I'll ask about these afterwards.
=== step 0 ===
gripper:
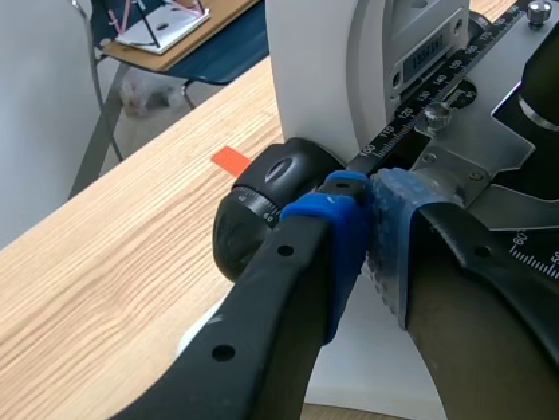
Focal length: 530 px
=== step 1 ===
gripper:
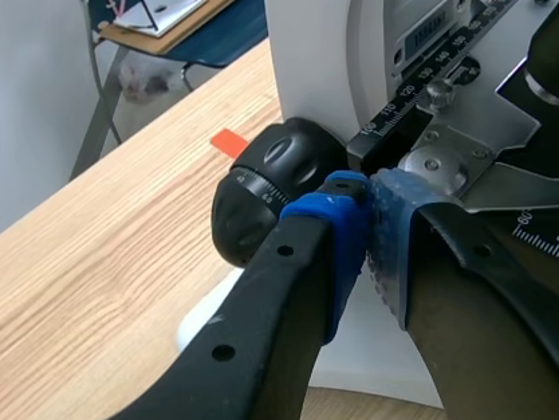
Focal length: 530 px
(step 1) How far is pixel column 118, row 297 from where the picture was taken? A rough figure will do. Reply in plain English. Measured from the camera, pixel column 118, row 297 is 366 millimeters away.
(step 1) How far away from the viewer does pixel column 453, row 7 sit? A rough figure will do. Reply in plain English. The distance from the camera to pixel column 453, row 7 is 188 millimeters.
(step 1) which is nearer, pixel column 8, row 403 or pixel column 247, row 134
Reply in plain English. For pixel column 8, row 403 versus pixel column 247, row 134, closer to the camera is pixel column 8, row 403.
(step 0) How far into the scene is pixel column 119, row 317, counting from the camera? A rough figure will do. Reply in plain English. Along the camera's viewing axis, pixel column 119, row 317 is 365 millimeters out.
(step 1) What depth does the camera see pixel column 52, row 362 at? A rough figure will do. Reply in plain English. The depth of pixel column 52, row 362 is 345 millimeters.
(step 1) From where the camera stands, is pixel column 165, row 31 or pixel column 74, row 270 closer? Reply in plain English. Of pixel column 74, row 270 and pixel column 165, row 31, the one nearer the lens is pixel column 74, row 270.
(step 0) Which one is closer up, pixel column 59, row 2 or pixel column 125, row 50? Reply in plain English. Between pixel column 59, row 2 and pixel column 125, row 50, the one closer to the camera is pixel column 125, row 50.
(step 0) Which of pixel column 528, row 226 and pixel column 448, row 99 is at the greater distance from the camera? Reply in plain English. Checking pixel column 528, row 226 against pixel column 448, row 99, the farther from the camera turns out to be pixel column 448, row 99.
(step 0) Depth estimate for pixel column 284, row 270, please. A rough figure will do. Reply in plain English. The photo places pixel column 284, row 270 at a depth of 89 millimeters.
